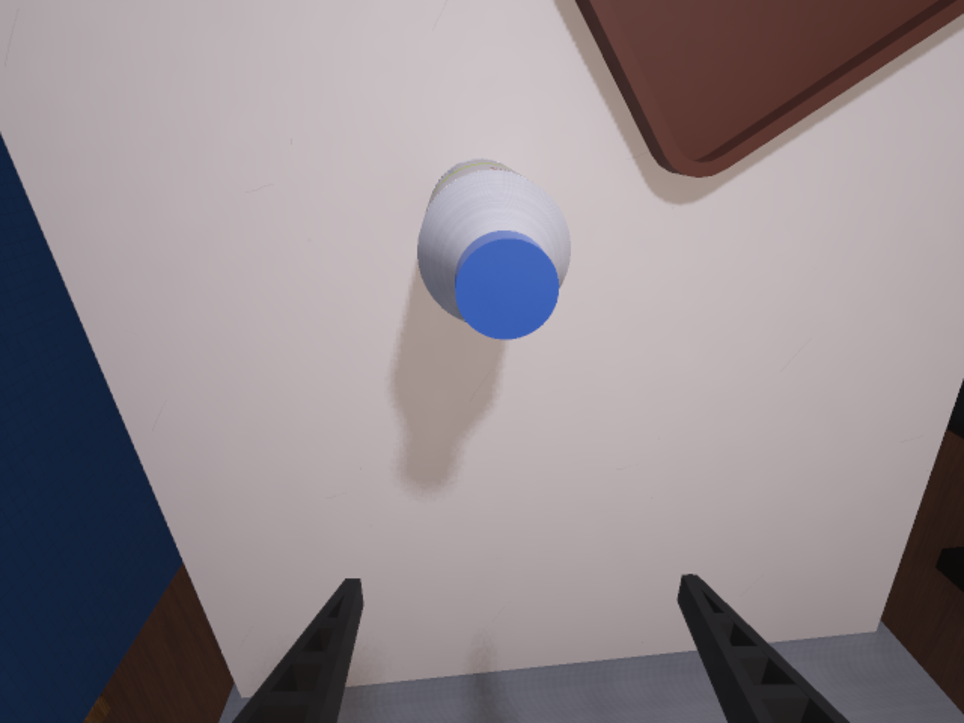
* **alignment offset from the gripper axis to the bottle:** 0 centimetres left and 7 centimetres up
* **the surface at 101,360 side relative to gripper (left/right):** Left
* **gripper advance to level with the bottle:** 5 centimetres
